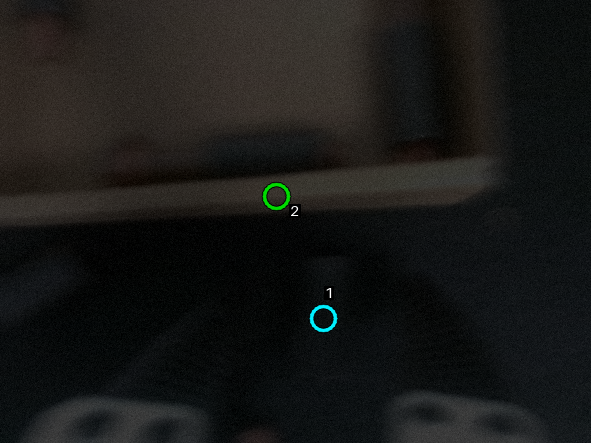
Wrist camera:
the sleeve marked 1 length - 3.8 cm
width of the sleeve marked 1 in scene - 1.8 cm
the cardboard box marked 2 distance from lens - 10.1 cm
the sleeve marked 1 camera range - 12.9 cm
